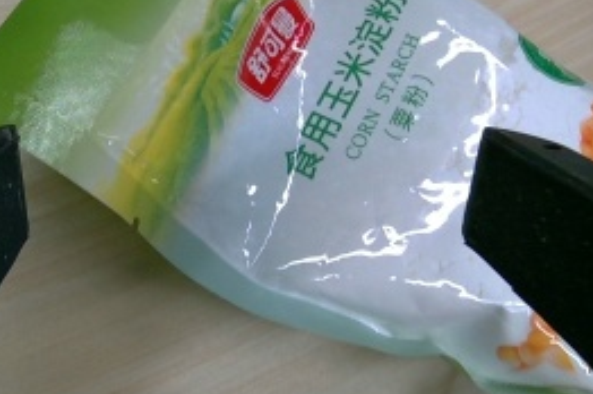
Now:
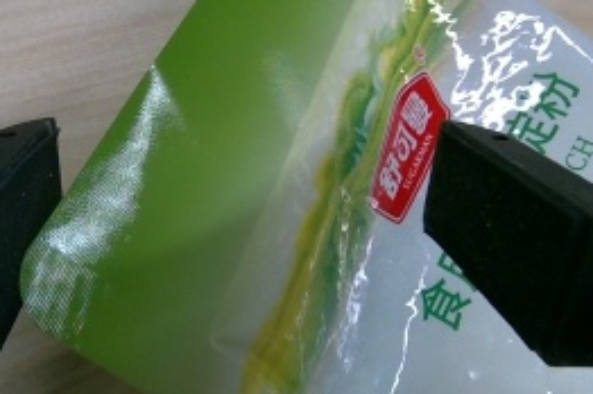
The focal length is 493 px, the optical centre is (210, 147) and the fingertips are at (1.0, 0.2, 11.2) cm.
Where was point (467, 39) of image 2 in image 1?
out of view
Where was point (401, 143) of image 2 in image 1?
[270, 43]
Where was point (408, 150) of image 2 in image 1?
[277, 49]
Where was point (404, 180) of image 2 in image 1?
[272, 70]
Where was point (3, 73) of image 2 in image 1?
out of view
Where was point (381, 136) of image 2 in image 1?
[247, 32]
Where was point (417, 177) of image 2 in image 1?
[284, 71]
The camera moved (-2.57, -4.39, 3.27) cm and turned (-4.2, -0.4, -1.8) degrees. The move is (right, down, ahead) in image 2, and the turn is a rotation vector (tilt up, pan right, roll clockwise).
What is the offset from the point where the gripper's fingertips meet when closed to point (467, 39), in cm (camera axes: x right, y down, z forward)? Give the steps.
In image 1: out of view, so can't triangulate
Estimated depth ≈ 14.2 cm
Right of the camera = (x − centre x) × depth / focal length = (467 − 210) × 14.2 / 493 = 7.4 cm
Down from the camera = (y − centre y) × depth / focal length = (39 − 147) × 14.2 / 493 = -3.1 cm
Offset = (right, down, depth) − fingertips = (7.4, -3.1, 14.2) − (1.0, 0.2, 11.2) = (6.4, -3.3, 3.0) cm
Would closing now pinch that exact spot? no
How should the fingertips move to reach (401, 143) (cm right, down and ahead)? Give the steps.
In image 1: (270, 43)
Lens distortion: small
With the camera's turn undone = (270, 43) rotated by (4.2, 0.4, 1.8) degrees = (279, 7)
Shift in y = 7 − 143 = -136 px
Pixels from centre = 7 − 147 = -140 px
Depth = (focal length × move down − pixels from centre × move ahead) / shift = (493 × (-4.39) − (-140) × 3.27) / (-136) = (-2164.27 − (-457.8)) / (-136) = -1706.47 / (-136) = 12.5 cm
Right of the camera = (x − centre x) × depth / focal length = (401 − 210) × 12.5 / 493 = 4.8 cm
Down from the camera = (y − centre y) × depth / focal length = (143 − 147) × 12.5 / 493 = -0.1 cm
Offset = (right, down, depth) − fingertips = (4.8, -0.1, 12.5) − (1.0, 0.2, 11.2) = (3.8, -0.3, 1.3) cm
Would closing now pinch that exact spot? maybe
